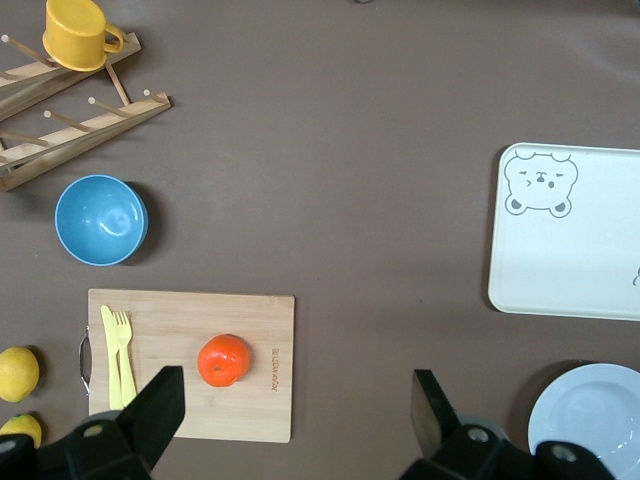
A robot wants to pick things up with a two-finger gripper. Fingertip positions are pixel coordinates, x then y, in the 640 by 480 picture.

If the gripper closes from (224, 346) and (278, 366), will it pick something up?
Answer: No

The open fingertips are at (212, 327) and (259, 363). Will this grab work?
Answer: No

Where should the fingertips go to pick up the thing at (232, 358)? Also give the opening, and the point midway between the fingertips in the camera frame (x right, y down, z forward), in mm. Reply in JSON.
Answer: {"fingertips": [[201, 340], [248, 377]], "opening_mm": 90, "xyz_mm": [-148, 174, 586]}

